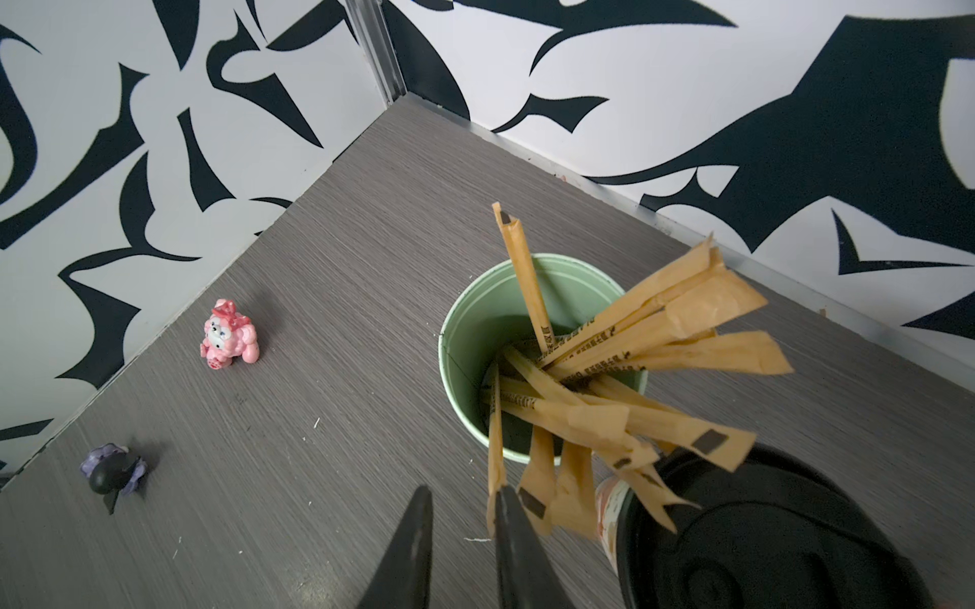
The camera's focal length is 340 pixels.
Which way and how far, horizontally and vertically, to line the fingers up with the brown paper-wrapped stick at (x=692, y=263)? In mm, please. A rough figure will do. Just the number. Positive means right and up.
(82, 45)
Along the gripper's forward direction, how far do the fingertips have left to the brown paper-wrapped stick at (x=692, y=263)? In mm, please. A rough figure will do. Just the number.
58
